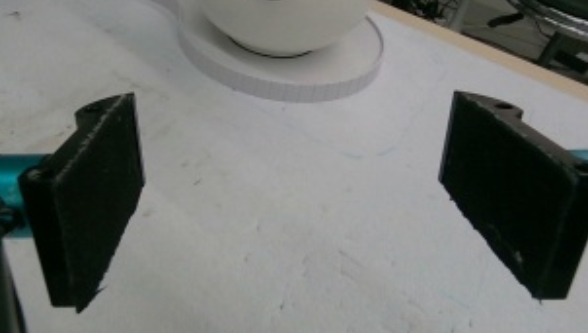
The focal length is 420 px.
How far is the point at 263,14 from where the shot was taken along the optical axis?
0.250 m

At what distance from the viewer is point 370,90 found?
1.041ft

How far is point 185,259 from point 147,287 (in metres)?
0.021

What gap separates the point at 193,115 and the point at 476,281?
181mm

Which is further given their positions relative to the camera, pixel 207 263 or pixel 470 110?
pixel 207 263

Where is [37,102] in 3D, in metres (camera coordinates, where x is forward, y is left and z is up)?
(0.245, 0.157, 0.039)

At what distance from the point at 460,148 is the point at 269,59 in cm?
21.0

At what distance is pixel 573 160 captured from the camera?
0.081m

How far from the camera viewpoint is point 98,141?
0.083 meters

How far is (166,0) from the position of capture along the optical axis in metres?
0.346

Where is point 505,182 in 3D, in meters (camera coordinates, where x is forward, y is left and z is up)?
(0.094, -0.044, -0.003)

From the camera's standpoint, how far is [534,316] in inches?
8.33

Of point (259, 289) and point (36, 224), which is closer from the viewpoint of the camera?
point (36, 224)

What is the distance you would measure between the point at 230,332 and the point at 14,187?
125mm

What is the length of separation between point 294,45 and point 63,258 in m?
0.228

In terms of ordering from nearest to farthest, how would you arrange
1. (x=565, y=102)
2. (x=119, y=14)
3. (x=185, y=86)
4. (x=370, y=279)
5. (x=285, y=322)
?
1. (x=285, y=322)
2. (x=370, y=279)
3. (x=185, y=86)
4. (x=119, y=14)
5. (x=565, y=102)

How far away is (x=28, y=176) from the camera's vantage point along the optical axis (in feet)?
0.221

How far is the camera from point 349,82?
0.301 m

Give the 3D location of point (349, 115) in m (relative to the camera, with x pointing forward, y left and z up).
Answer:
(0.292, -0.037, 0.035)

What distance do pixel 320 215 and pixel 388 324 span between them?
0.062 m

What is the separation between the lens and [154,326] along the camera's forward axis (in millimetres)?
172

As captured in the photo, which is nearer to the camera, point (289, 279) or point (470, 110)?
point (470, 110)

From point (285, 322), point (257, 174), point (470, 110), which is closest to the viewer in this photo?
point (470, 110)
